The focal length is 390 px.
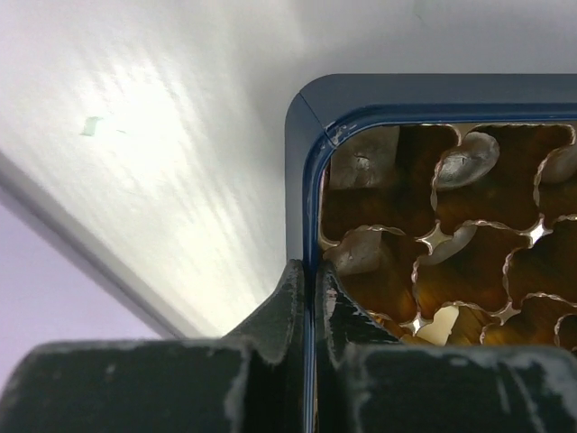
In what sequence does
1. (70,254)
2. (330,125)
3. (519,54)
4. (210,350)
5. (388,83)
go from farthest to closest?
(70,254) → (519,54) → (388,83) → (330,125) → (210,350)

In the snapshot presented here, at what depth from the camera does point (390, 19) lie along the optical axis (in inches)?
5.70

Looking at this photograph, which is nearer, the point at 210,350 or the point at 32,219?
the point at 210,350

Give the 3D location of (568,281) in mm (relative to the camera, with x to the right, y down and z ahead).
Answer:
(124, 29, 162)

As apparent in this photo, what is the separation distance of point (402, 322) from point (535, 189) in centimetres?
7.2

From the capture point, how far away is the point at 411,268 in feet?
0.51

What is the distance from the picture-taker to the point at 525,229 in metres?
0.14

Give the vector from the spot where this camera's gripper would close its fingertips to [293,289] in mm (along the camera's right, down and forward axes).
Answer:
(-8, 1, -41)

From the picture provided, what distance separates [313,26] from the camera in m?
0.14

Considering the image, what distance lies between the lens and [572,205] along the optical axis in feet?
0.49

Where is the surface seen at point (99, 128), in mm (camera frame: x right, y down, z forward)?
(-71, -33, 153)

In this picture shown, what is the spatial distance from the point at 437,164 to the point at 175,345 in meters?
0.13

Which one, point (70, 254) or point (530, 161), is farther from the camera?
point (70, 254)

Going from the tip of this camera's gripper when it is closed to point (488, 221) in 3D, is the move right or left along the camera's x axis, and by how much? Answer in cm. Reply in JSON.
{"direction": "right", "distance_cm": 6.9}

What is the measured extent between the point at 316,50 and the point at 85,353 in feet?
0.45

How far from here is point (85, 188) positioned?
0.540ft

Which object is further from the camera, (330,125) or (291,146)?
(291,146)

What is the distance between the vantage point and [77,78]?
0.14 m

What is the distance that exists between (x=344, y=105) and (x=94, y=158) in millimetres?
104

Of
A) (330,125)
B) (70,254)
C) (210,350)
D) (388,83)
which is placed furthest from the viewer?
(70,254)

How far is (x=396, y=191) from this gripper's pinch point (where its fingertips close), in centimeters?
4.6

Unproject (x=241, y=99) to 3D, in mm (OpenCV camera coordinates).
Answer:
(-18, -46, 154)

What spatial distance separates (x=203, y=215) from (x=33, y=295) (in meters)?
0.09

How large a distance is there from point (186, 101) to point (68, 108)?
0.04m

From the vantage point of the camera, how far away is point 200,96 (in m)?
0.15

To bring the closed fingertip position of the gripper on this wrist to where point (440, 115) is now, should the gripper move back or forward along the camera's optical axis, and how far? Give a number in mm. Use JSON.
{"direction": "back", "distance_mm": 43}

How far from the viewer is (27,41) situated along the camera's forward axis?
0.14 metres
